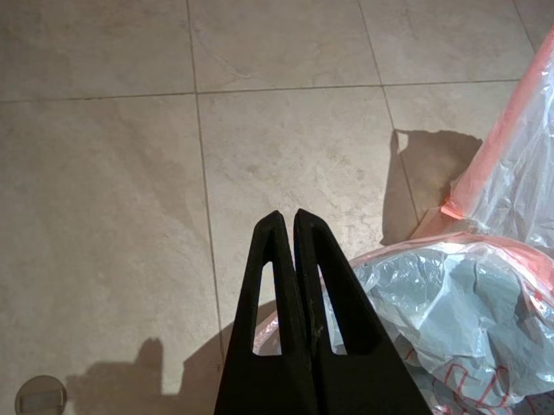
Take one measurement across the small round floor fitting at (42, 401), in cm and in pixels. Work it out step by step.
Real size ≈ 6.2 cm
Opposite edges: (14, 405), (67, 398)
Size in pixels = √((67 − 14)² + (405 − 398)²) = 53 px
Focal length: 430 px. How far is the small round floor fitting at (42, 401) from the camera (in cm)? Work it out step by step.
Depth = focal length × real size ÷ size in pixels = 430 × 6.2 ÷ 53 = 50.3 cm
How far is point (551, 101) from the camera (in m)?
0.399
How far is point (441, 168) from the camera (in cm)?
69.2
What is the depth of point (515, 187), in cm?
43.4
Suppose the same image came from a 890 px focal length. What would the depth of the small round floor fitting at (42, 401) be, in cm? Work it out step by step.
Depth = focal length × real size ÷ size in pixels = 890 × 6.2 ÷ 53 = 104.1 cm
